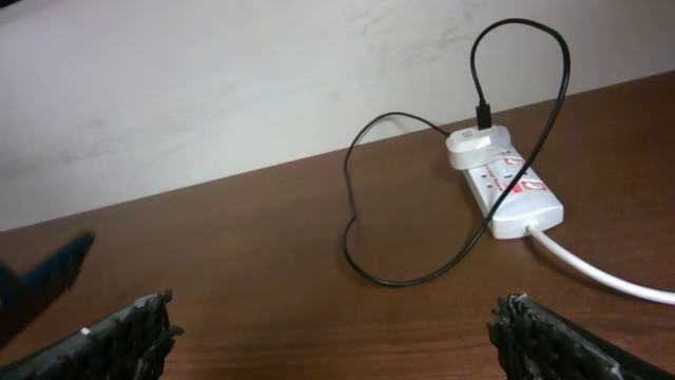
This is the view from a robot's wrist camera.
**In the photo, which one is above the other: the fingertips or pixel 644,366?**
the fingertips

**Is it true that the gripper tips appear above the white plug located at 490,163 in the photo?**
no

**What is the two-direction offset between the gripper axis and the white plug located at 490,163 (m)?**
right by 0.18 m, down by 0.06 m

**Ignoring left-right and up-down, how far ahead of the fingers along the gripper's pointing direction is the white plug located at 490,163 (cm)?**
approximately 30 cm

